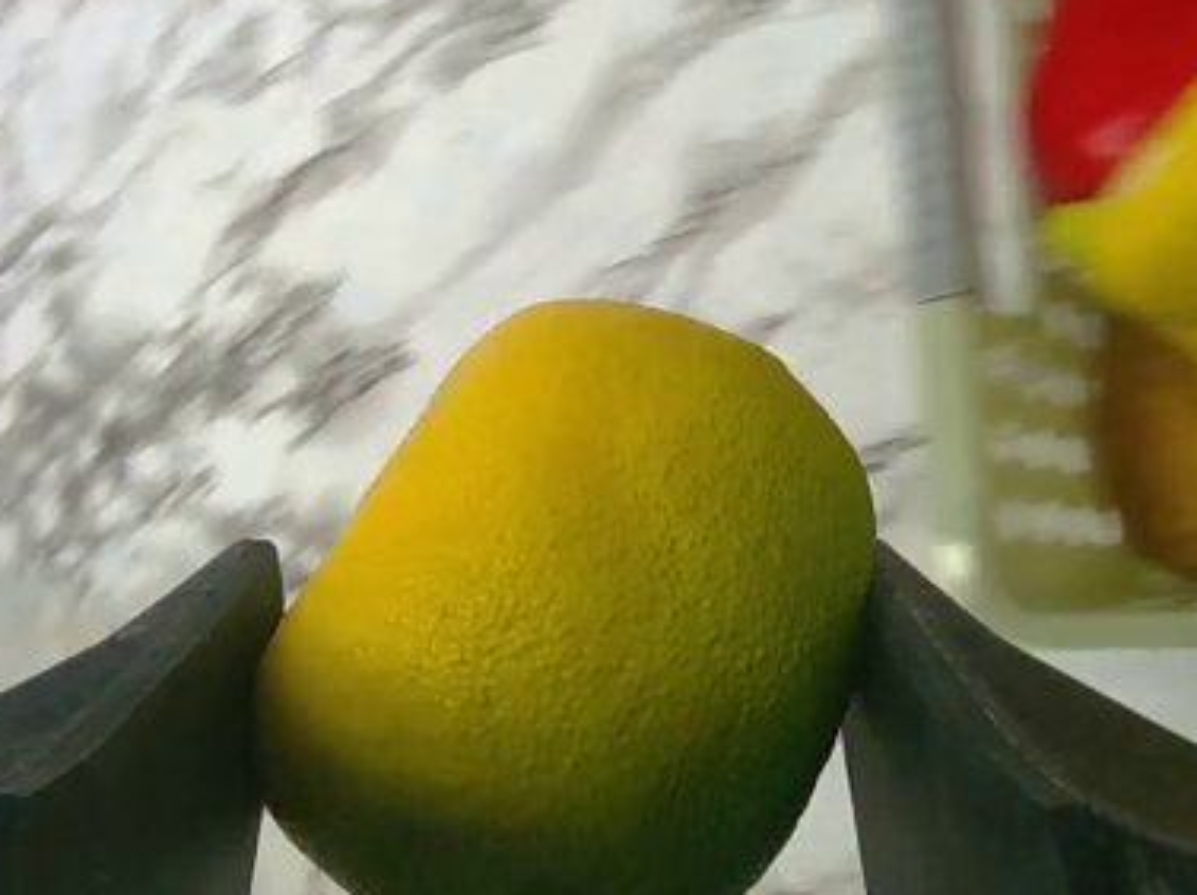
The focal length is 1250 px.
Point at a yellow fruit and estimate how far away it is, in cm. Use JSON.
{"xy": [560, 671], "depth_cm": 10.5}
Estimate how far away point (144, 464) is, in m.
0.546
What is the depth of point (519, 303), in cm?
41.8
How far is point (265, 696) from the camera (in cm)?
11.8
